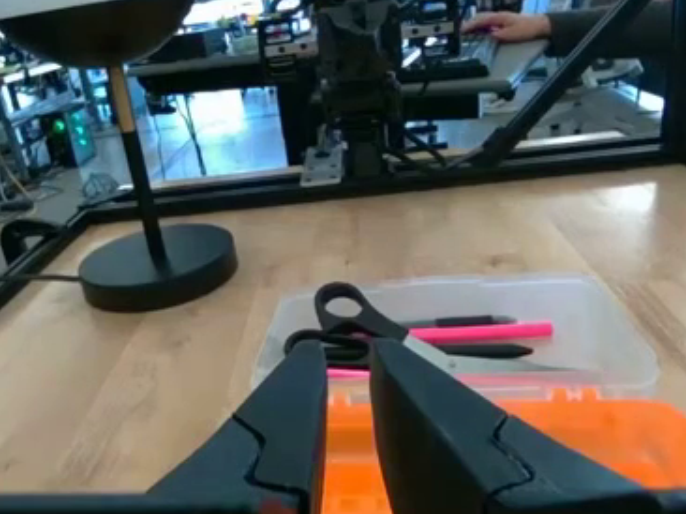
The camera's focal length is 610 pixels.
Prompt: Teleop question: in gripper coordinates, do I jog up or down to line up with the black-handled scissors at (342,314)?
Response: down

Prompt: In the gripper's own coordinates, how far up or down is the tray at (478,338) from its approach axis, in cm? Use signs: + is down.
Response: 14.3

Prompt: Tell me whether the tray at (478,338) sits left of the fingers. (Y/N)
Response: N

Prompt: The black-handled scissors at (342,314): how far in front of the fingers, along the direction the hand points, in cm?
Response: 30.7

